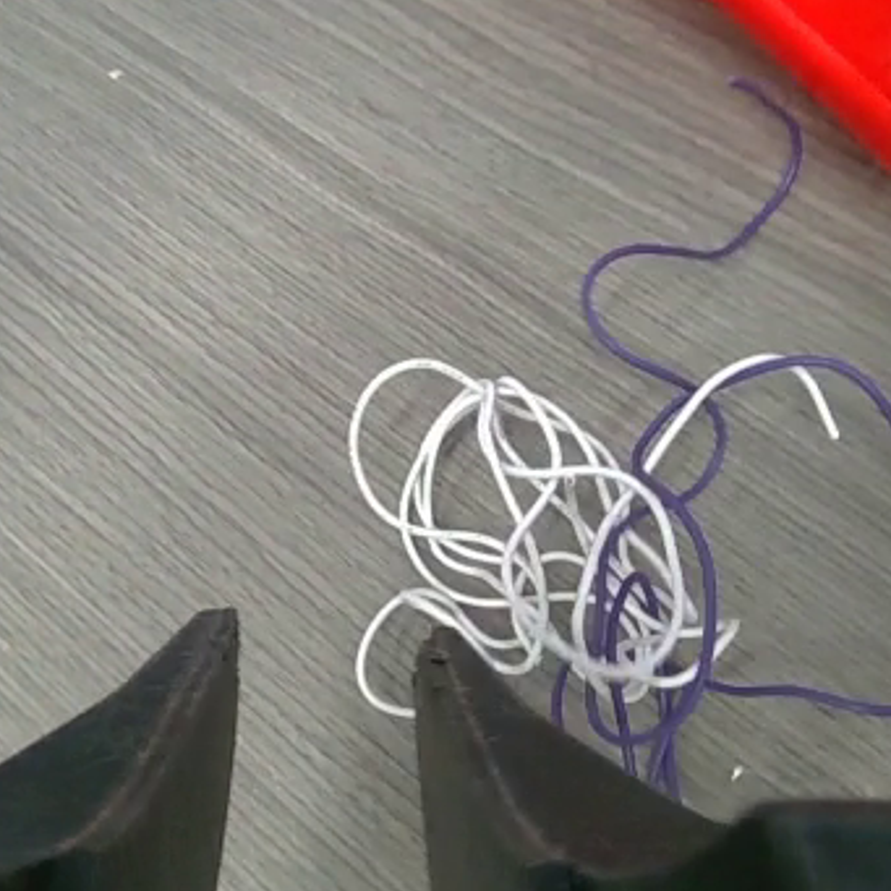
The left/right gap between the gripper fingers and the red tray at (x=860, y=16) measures 10.1 centimeters right.
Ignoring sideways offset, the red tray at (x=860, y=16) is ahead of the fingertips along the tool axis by 11.5 centimeters.
